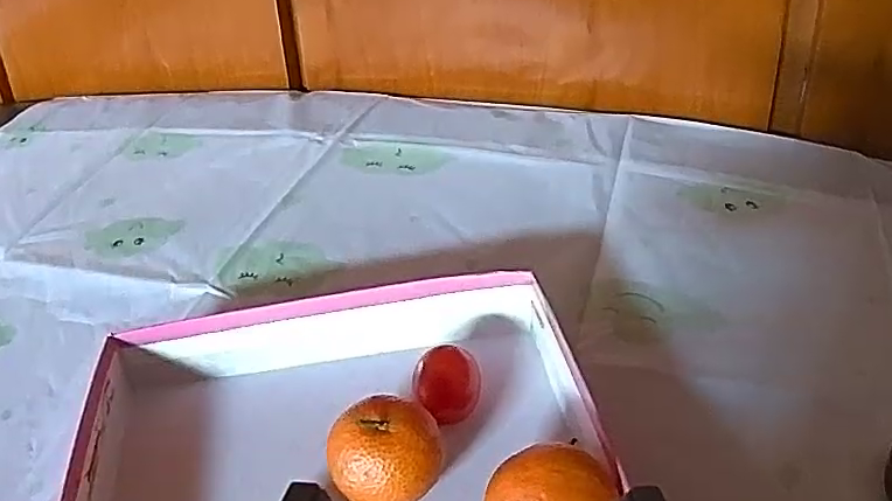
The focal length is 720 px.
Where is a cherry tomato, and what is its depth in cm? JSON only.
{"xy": [448, 383], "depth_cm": 26.3}
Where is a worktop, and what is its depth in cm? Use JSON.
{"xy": [826, 258], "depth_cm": 35.4}
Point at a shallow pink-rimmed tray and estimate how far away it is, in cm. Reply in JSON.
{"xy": [313, 310], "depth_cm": 29.0}
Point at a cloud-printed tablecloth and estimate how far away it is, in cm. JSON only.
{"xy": [150, 221], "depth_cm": 40.0}
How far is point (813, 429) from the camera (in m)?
0.267
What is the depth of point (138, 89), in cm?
59.5
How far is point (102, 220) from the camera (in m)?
0.405
